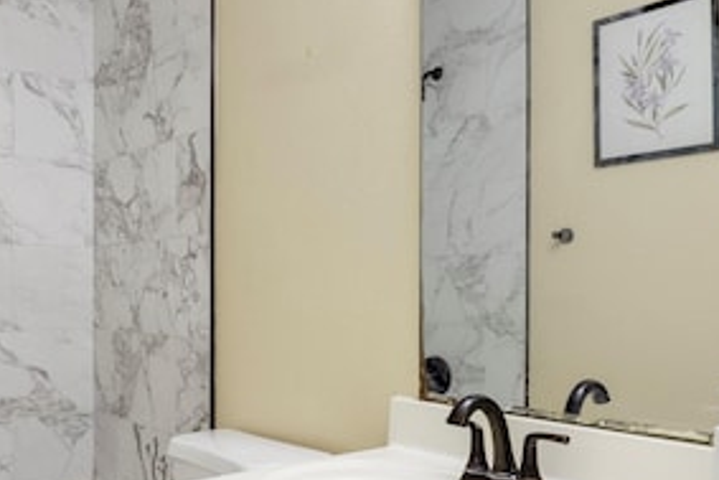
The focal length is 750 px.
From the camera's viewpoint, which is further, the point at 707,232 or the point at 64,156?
the point at 64,156

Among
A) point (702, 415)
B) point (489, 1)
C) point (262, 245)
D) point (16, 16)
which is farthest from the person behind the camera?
point (16, 16)

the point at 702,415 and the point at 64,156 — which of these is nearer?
the point at 702,415

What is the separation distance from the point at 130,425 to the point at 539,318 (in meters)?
1.67

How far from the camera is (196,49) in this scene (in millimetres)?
2276

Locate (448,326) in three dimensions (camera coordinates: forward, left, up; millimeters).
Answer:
(1535, -170, -178)

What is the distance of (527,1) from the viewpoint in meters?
1.46

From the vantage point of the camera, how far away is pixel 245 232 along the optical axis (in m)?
2.08

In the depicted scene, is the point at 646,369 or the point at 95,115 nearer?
the point at 646,369

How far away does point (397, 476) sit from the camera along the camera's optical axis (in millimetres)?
1342

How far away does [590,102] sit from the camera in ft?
4.46

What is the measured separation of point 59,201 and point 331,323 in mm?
1426

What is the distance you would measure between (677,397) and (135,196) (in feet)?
6.20

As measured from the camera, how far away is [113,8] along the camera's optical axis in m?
2.71

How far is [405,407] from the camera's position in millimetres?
1560

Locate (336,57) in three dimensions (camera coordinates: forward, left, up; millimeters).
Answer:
(1808, 65, 431)

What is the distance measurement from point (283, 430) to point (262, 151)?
2.46 feet

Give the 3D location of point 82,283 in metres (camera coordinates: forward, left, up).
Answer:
(2.73, 1.07, -0.17)

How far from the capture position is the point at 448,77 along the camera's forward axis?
157 centimetres

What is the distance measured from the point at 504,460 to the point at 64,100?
7.17 feet

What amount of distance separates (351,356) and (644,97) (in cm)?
83

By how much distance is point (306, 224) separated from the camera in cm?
188

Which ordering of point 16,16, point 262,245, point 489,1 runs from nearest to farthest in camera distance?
point 489,1 < point 262,245 < point 16,16
